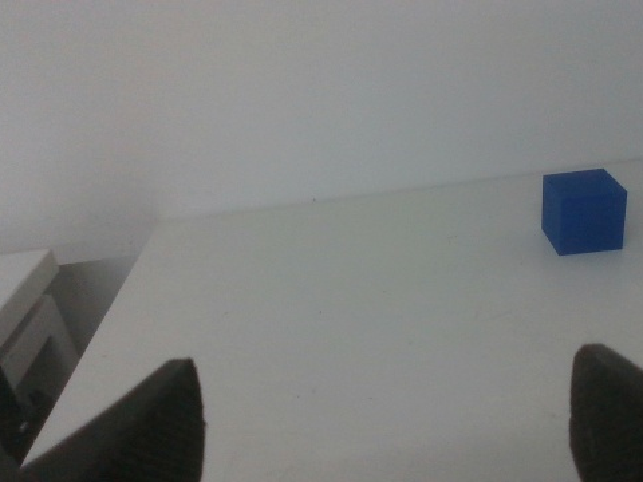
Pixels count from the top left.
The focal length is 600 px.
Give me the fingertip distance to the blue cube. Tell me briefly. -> My estimate: 39.4 cm.
